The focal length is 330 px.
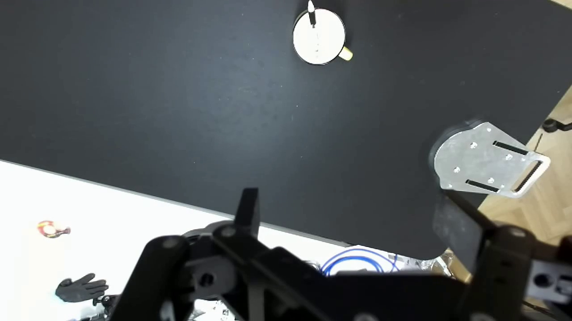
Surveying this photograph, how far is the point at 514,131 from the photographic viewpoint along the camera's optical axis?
78.4cm

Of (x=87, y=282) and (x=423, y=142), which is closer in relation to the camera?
(x=423, y=142)

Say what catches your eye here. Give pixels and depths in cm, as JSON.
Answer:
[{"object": "pen", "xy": [312, 17], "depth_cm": 55.6}]

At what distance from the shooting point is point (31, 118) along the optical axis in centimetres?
72.3

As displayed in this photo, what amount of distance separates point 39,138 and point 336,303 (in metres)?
0.89

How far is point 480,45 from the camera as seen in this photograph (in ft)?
2.23

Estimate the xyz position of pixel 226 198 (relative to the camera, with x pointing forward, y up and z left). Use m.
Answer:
(0.849, -0.095, 0.157)

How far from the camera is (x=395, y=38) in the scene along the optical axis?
66.9 cm

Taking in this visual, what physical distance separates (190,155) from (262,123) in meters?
0.19

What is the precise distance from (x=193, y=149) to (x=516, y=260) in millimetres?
743

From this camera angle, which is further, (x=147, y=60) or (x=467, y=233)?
(x=147, y=60)

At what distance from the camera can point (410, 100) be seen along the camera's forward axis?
736 millimetres

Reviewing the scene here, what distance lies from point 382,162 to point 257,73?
0.37 m

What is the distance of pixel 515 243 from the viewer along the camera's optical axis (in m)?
0.11

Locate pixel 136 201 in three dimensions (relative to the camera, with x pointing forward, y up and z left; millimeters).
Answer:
(843, -102, 387)

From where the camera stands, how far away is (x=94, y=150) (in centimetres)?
76.9

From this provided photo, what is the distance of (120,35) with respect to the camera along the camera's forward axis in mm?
647

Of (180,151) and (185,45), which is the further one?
(180,151)
